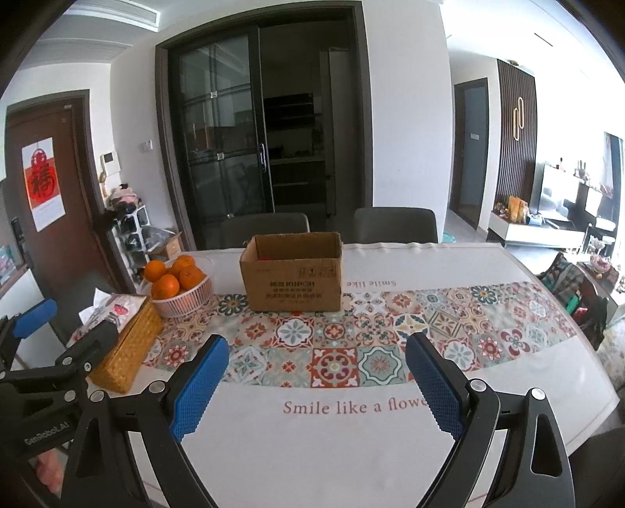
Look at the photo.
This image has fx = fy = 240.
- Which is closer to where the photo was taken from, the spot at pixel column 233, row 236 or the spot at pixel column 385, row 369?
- The spot at pixel column 385, row 369 sits closer.
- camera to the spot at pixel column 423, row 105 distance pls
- 4.0 ft or so.
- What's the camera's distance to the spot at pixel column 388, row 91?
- I'd say 4.0 ft.
